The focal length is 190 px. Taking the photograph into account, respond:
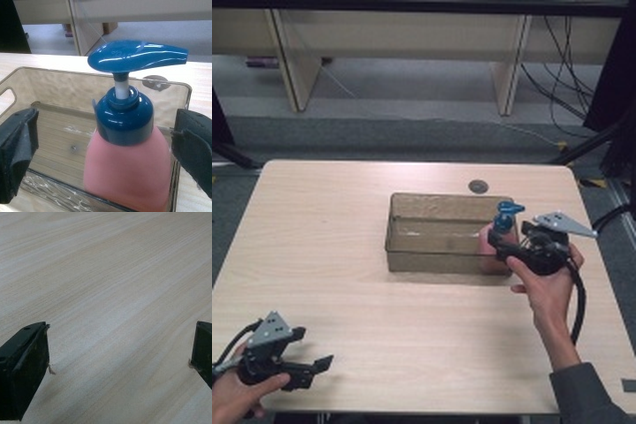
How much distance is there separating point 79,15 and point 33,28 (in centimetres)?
151.3

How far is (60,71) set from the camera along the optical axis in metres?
0.29

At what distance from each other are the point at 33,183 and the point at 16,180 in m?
0.13

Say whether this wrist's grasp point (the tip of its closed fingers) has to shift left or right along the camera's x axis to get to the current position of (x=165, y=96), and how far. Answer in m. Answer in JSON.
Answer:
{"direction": "right", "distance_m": 0.077}

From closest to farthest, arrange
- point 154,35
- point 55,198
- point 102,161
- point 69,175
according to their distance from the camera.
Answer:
point 102,161 → point 55,198 → point 69,175 → point 154,35

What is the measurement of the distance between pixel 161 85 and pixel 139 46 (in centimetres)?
15.6

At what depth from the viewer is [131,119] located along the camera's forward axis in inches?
4.56

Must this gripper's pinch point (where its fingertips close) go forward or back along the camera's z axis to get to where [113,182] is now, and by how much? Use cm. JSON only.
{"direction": "forward", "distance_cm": 1.8}

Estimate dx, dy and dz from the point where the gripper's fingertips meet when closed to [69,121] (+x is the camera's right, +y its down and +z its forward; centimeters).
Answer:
(-5.8, 1.9, 19.7)

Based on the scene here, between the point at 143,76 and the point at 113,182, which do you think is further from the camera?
the point at 143,76

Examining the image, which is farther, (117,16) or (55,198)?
(117,16)

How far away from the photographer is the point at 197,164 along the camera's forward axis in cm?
8.5

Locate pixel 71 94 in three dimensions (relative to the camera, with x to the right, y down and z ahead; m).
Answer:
(-0.057, -0.020, 0.310)

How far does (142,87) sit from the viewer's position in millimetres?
254

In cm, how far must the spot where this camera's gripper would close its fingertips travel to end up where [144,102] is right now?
2.9

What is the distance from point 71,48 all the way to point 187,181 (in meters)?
2.08

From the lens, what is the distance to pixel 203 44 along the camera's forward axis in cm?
182.9

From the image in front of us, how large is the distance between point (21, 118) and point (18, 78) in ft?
0.84

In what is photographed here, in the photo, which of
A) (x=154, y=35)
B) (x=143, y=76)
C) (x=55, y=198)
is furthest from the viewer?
(x=154, y=35)

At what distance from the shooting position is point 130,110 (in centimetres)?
11.7

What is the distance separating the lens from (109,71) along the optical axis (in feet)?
0.32

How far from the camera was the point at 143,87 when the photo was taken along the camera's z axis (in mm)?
253

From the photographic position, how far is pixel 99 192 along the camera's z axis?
0.14m

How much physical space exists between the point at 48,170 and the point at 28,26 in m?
3.16

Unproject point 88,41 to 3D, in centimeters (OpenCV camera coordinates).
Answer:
(-17.5, -64.8, 190.5)

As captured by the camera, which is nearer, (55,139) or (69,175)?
(69,175)

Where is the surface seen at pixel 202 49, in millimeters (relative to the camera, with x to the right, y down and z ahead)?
(848, -504, 1778)
